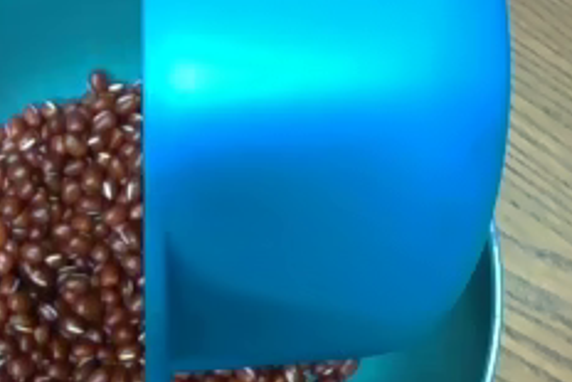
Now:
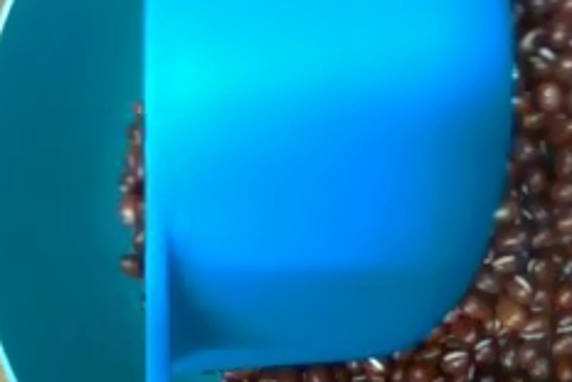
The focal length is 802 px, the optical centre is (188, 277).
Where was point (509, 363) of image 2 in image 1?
out of view
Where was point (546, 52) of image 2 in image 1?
hidden
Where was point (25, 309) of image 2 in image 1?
out of view
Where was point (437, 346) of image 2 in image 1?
out of view
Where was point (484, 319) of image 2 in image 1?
out of view
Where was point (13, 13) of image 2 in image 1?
out of view
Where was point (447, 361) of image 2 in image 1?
out of view
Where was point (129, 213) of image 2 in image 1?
out of view
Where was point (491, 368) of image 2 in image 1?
out of view
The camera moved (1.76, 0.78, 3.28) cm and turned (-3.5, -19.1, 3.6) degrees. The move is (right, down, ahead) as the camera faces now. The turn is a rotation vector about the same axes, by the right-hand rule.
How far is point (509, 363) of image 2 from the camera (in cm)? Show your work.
In image 1: out of view, so can't triangulate
Depth ≈ 18.3 cm
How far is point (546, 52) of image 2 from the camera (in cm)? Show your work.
In image 1: hidden, so can't triangulate
Depth ≈ 17.5 cm
